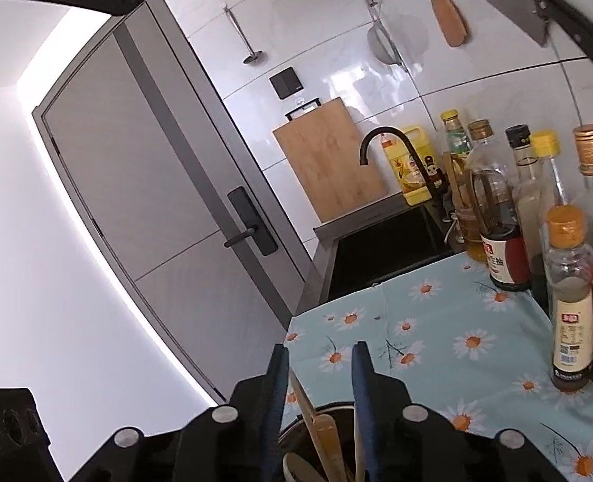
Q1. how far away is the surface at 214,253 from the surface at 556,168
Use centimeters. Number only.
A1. 124.8

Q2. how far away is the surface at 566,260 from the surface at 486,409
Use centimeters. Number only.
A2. 19.3

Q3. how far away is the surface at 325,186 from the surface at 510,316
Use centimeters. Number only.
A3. 79.5

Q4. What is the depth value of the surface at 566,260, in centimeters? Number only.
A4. 19.8

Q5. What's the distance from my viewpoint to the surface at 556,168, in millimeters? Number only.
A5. 243

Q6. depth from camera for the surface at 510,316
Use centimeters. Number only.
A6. 38.1

